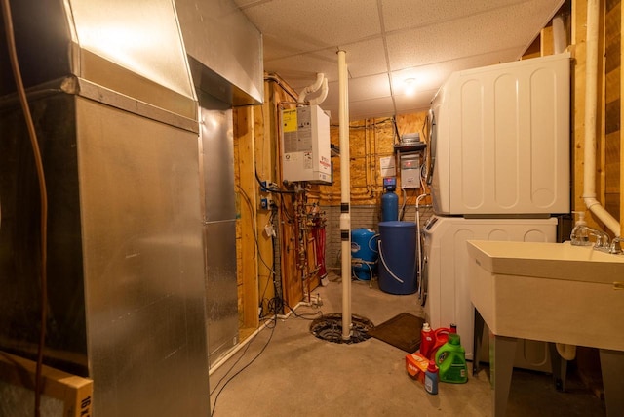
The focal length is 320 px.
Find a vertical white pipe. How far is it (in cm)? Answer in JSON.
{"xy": [344, 193], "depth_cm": 245.4}
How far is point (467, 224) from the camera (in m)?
2.140
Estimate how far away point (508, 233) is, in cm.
204.8
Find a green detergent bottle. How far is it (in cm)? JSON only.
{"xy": [452, 360], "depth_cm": 196.5}
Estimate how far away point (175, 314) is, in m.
1.290
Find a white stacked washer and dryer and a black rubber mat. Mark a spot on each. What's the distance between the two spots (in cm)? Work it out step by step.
White stacked washer and dryer: at (494, 179), depth ≈ 206.4 cm
Black rubber mat: at (400, 332), depth ≈ 256.2 cm
Gap in the image plane ≈ 126.3 cm
Depth gap = 256.2 - 206.4 = 49.8 cm
Total distance = √(gap in the image plane² + depth gap²) = √(126.3² + 49.8²) = 135.8 cm
